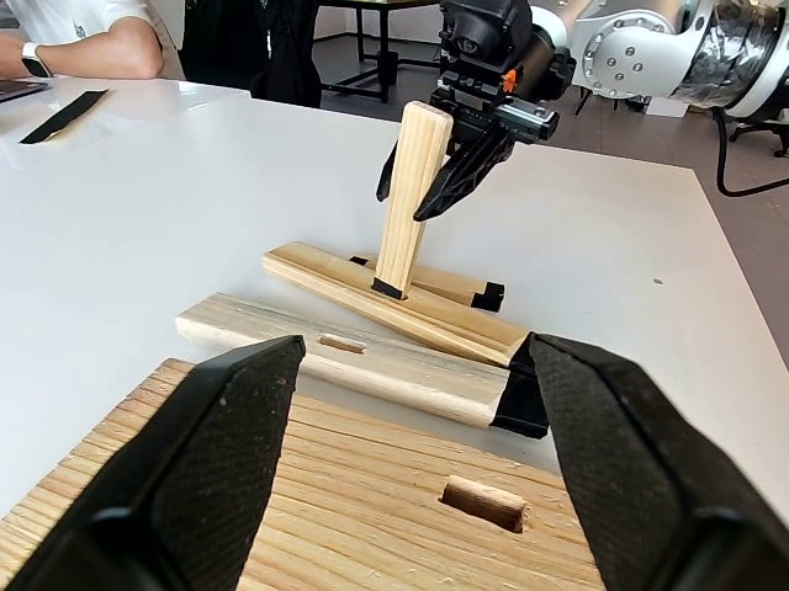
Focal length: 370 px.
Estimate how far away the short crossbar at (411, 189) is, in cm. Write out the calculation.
Actual span ~ 11.3 cm
Edge pixels: (390, 286), (430, 107)
Span in pixels = sqrt((430 - 390)**2 + (286 - 107)**2) = 183 px
Distance from the camera = focal length * actual span / span in pixels = 370 * 11.3 / 183 = 22.8 cm
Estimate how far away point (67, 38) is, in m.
0.77
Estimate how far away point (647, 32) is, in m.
0.24
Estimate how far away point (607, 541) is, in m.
0.06
